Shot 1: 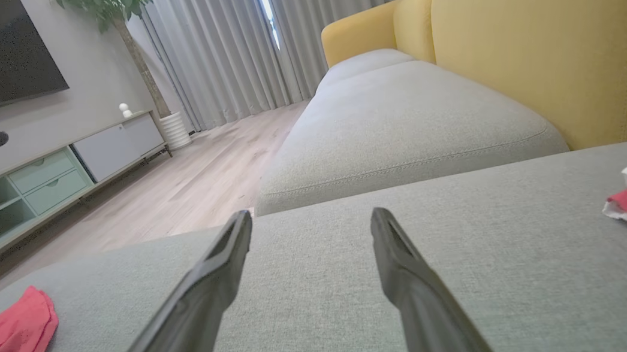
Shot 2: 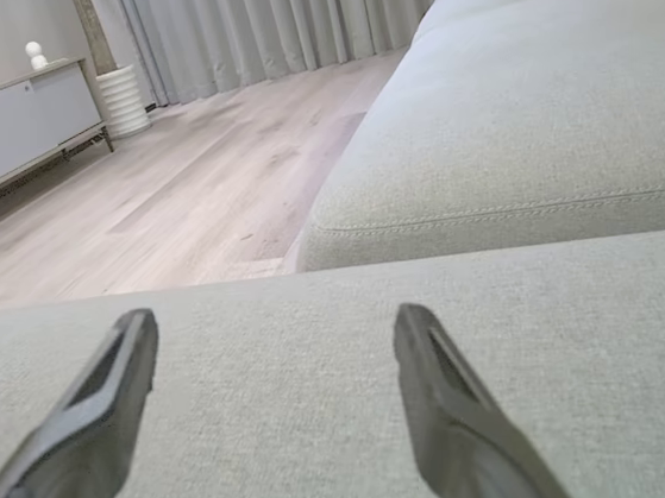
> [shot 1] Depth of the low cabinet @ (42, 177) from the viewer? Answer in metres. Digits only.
1.787
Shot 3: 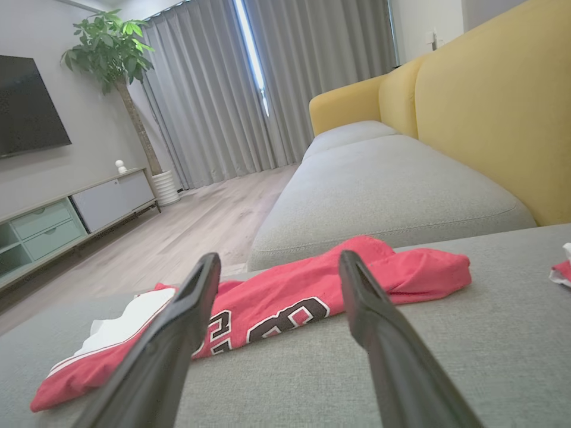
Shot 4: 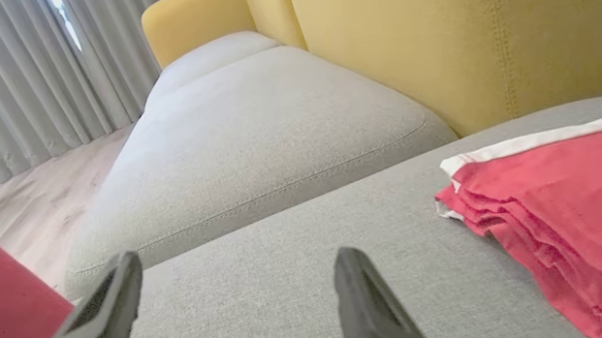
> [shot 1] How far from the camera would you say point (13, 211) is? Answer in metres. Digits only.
1.682
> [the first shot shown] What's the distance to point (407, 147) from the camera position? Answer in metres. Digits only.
0.519
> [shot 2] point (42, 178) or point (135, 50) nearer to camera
point (42, 178)
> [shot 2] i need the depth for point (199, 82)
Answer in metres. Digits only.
3.841
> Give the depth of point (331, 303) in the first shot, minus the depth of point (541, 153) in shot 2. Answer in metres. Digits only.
-0.341
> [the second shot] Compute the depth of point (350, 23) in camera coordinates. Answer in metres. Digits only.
3.499
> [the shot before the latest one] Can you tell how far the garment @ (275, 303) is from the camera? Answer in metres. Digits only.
0.299
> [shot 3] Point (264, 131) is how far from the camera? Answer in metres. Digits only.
3.660
